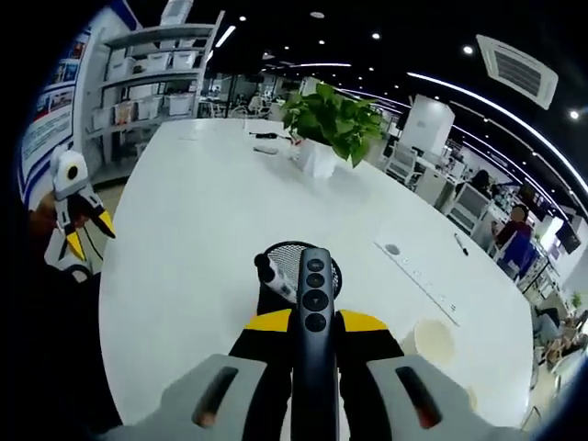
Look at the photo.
Could you work out the distance between the laser pointer at (314, 344) and the big white meeting table at (202, 220)?
Around 350 mm
What's the depth to the laser pointer at (314, 344)?
Around 84 mm
camera to the big white meeting table at (202, 220) longer than camera to the potted plant at (329, 129)?
No
